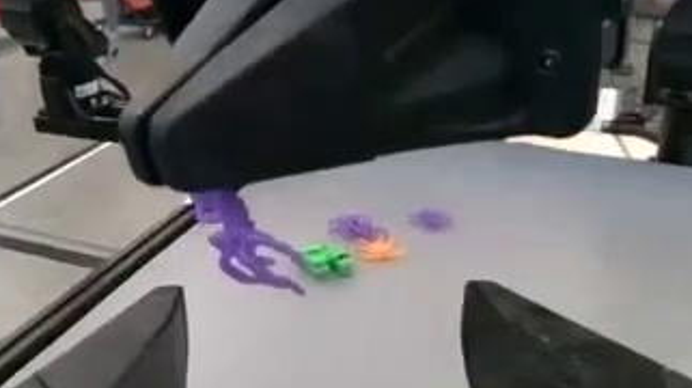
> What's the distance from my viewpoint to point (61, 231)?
222.2 cm
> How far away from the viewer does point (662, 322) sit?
43.0 cm
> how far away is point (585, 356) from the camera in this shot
8.2 cm
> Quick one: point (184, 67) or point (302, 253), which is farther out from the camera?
point (302, 253)
